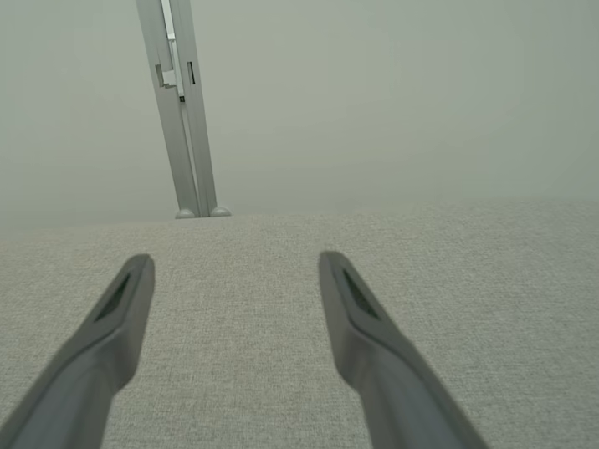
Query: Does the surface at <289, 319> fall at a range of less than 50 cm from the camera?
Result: Yes.
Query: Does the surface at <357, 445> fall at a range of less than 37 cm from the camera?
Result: Yes.
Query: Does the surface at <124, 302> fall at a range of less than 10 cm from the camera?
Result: Yes.
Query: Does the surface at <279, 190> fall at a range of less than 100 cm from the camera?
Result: Yes.
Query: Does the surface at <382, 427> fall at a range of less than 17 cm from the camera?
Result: Yes.
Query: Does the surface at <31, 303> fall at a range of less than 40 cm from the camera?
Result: Yes.
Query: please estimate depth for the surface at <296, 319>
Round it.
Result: 30 cm.
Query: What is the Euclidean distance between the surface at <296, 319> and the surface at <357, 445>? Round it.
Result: 10 cm.
